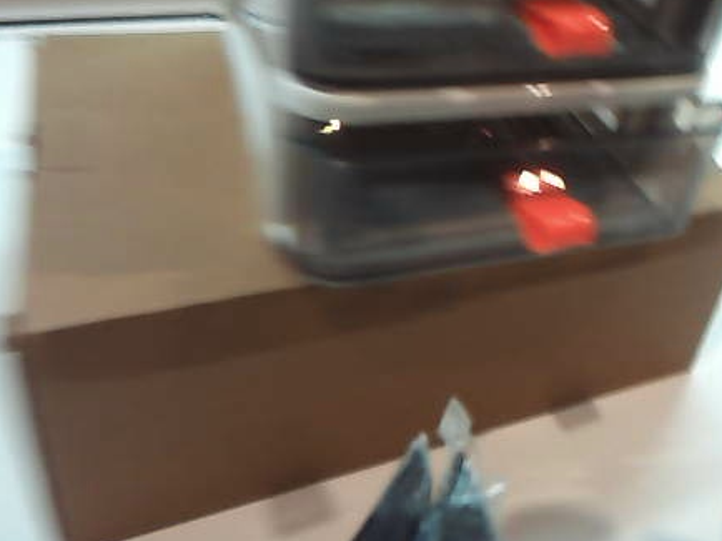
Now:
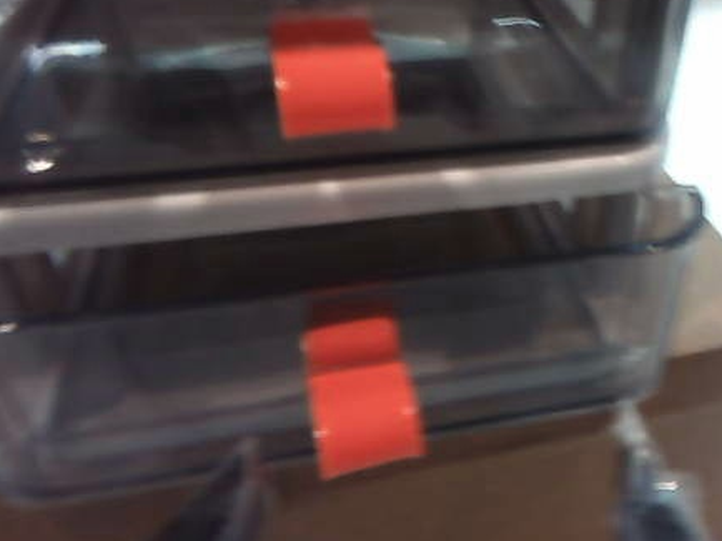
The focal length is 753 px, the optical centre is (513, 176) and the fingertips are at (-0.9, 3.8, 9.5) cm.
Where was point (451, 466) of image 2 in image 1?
[548, 284]
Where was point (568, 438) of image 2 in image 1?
[618, 269]
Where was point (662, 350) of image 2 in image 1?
[688, 209]
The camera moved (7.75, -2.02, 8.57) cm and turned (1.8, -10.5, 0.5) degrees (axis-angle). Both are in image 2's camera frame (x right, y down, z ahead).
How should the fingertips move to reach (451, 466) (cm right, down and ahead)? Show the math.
Same point in image 1: (548, 284)
Lens distortion: small
Corrected for the turn = (548, 284) rotated by (-1.8, 10.5, -0.5) degrees = (691, 311)
Shift in x = 691 - 451 = 240 px
Pixels from centre = 691 - 513 = 178 px
Depth = (focal length × move right - pixels from centre × move ahead) / shift = (753 × 7.75 - 178 × 8.57) / 240 = (5835.75 - 1525.46) / 240 = 4310.29 / 240 = 18.0 cm
Right of the camera = (x - centre x) × depth / focal length = (451 - 513) × 18.0 / 753 = -1.5 cm
Down from the camera = (y - centre y) × depth / focal length = (466 - 176) × 18.0 / 753 = 6.9 cm
From the fingertips = (right, down, depth) - fingertips = (-1.5, 6.9, 18.0) - (-0.9, 3.8, 9.5) = (-0.6, 3.1, 8.5) cm
Between the fingers? no
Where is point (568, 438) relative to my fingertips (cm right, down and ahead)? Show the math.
Same point in image 1: (618, 269)
Lens distortion: small
Corrected for the turn = (618, 269) rotated by (-1.8, 10.5, -0.5) degrees = (766, 296)
Shift in x = 766 - 568 = 198 px
Pixels from centre = 766 - 513 = 253 px
Depth = (focal length × move right - pixels from centre × move ahead) / shift = (753 × 7.75 - 253 × 8.57) / 198 = (5835.75 - 2168.21) / 198 = 3667.54 / 198 = 18.5 cm
Right of the camera = (x - centre x) × depth / focal length = (568 - 513) × 18.5 / 753 = 1.4 cm
Down from the camera = (y - centre y) × depth / focal length = (438 - 176) × 18.5 / 753 = 6.4 cm
From the fingertips = (right, down, depth) - fingertips = (1.4, 6.4, 18.5) - (-0.9, 3.8, 9.5) = (2.3, 2.6, 9.0) cm
Between the fingers? no
